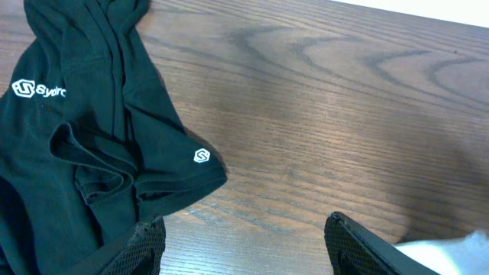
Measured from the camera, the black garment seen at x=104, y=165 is 25.4cm away.
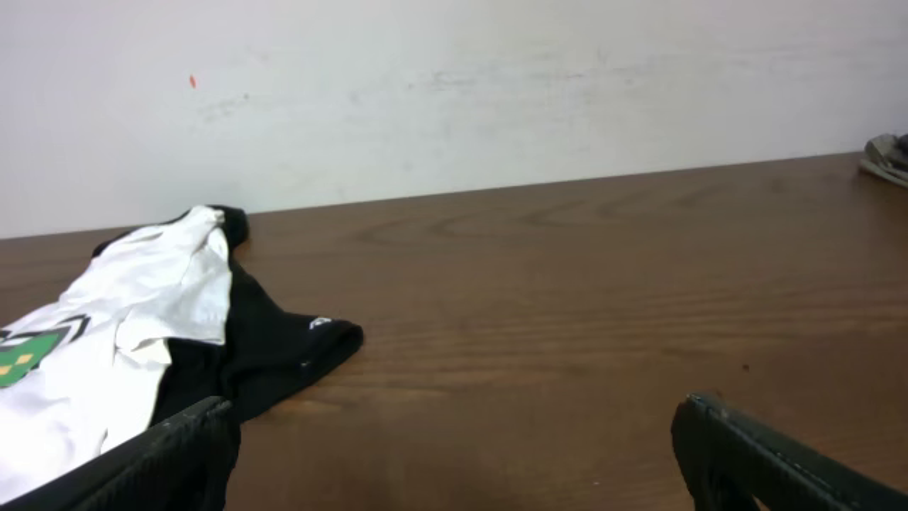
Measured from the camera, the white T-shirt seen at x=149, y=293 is 38.3cm away.
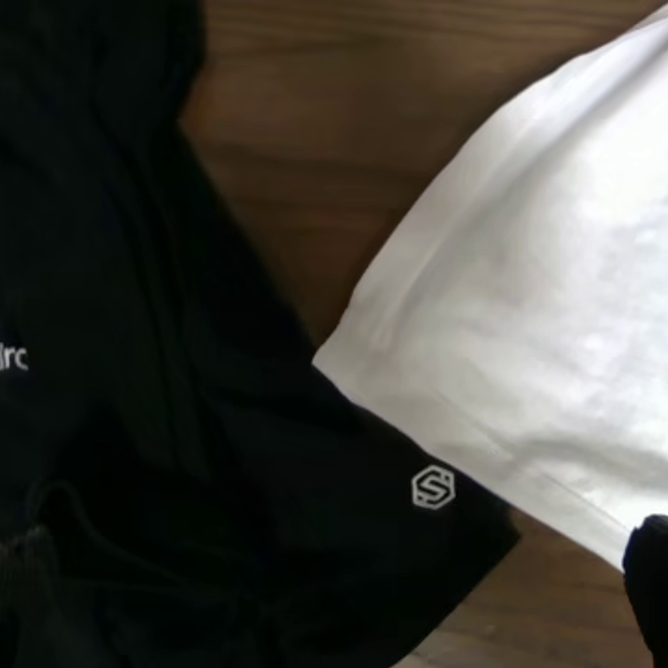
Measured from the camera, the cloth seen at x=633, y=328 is 26.6cm away.
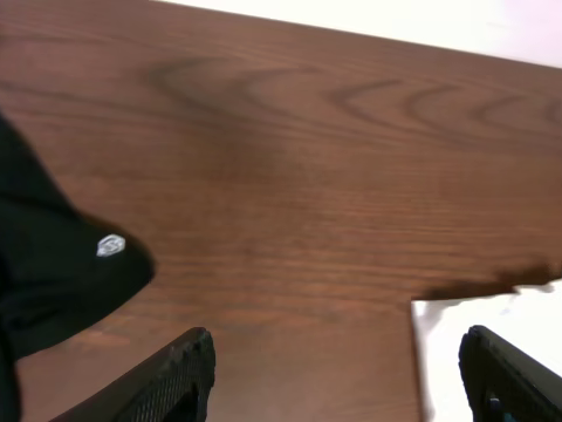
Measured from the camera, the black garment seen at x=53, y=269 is 29.0cm away.
